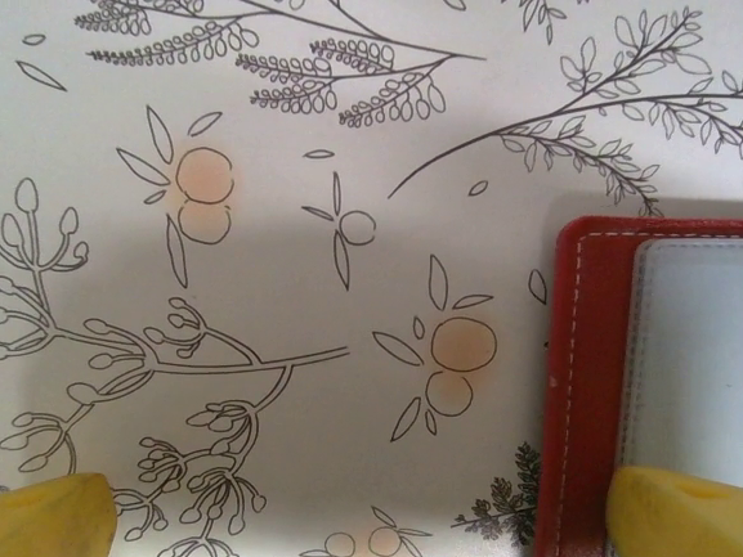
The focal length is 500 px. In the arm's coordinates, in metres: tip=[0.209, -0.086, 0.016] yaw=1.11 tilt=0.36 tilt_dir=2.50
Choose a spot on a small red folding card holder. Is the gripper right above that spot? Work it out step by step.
Small red folding card holder: pixel (598, 245)
Spot straight below the gripper: (359, 478)
Gap right in the picture: about 0.042 m
Gap up in the picture: about 0.045 m
Picture right, in the arm's axes = (cos(yaw), sin(yaw)) = (cos(1.11), sin(1.11)) = (0.445, 0.896)
Picture up, in the arm's axes = (-sin(yaw), cos(yaw)) = (-0.896, 0.445)
Move = gap right * picture right + gap up * picture up = 0.042 * (0.445, 0.896) + 0.045 * (-0.896, 0.445) = (-0.022, 0.058) m
Goal = tip + move = (0.209, -0.086) + (-0.022, 0.058) = (0.187, -0.028) m
Distance to move = sqrt((-0.022)^2 + 0.058^2) = 0.062 m
Lined up (within 0.02 m)? 0.062 >= 0.02, so no
